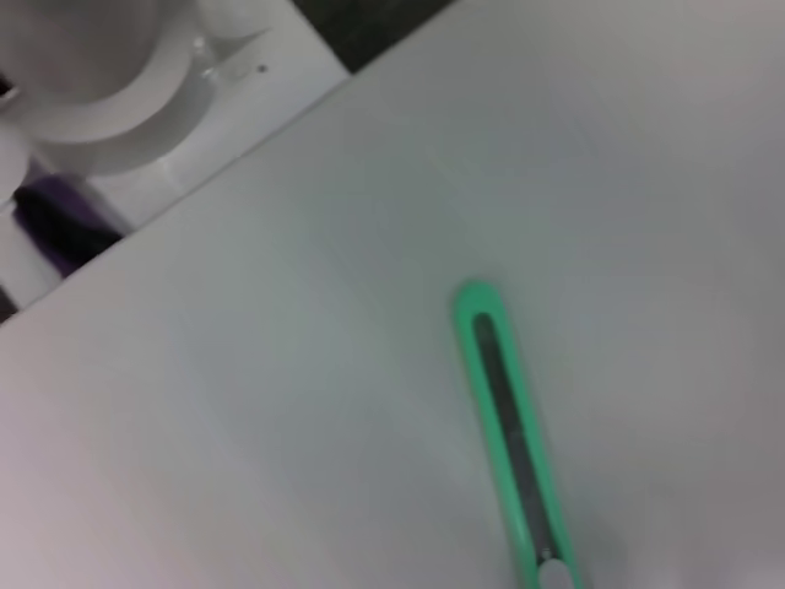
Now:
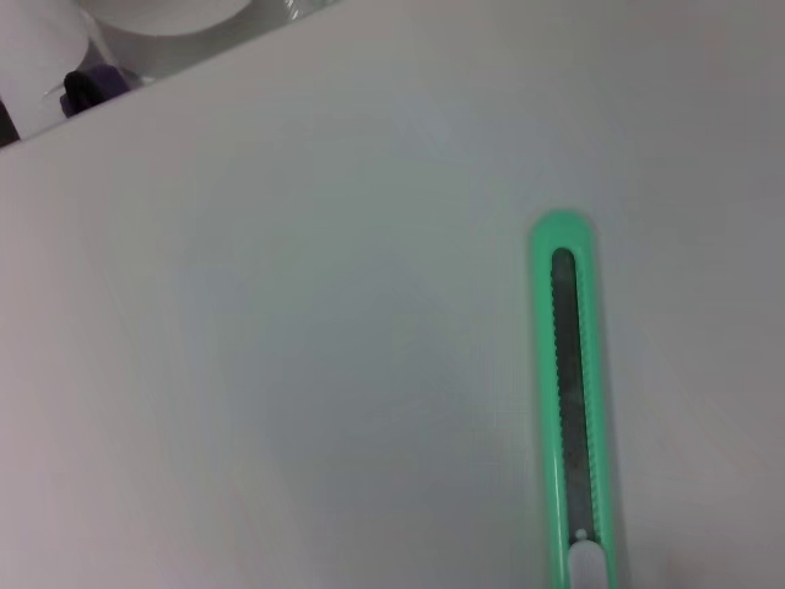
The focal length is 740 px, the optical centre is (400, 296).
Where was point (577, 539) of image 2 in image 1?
[544, 558]
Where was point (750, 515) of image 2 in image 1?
[683, 501]
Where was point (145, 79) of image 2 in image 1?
[89, 180]
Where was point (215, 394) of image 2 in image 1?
[214, 499]
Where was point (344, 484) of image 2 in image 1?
[338, 551]
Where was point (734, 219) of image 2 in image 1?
[618, 255]
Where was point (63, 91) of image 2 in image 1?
[13, 208]
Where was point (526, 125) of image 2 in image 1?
[431, 214]
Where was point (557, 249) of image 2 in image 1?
[477, 315]
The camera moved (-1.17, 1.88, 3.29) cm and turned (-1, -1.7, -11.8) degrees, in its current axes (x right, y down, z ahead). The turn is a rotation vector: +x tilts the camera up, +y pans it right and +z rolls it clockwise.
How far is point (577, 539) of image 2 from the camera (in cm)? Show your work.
Same point in image 1: (544, 558)
Lens distortion: small
With the camera's turn undone = (544, 558) rotated by (1, 1.7, 11.8) degrees = (510, 571)
Parallax in x = 510 - 577 = -67 px
Pixels from centre = 510 - 400 = 110 px
Depth = (focal length * move right - pixels from centre * move ahead) / parallax = (740 * (-1.17) - 110 * 3.29) / (-67) = (-865.8 - 361.9) / (-67) = -1227.7 / (-67) = 18.3 cm
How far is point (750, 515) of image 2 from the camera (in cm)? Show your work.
Same point in image 1: (683, 501)
Lens distortion: small
With the camera's turn undone = (683, 501) rotated by (1, 1.7, 11.8) degrees = (660, 545)
Parallax in x = 660 - 750 = -90 px
Pixels from centre = 660 - 400 = 260 px
Depth = (focal length * move right - pixels from centre * move ahead) / parallax = (740 * (-1.17) - 260 * 3.29) / (-90) = (-865.8 - 855.4) / (-90) = -1721.2 / (-90) = 19.1 cm
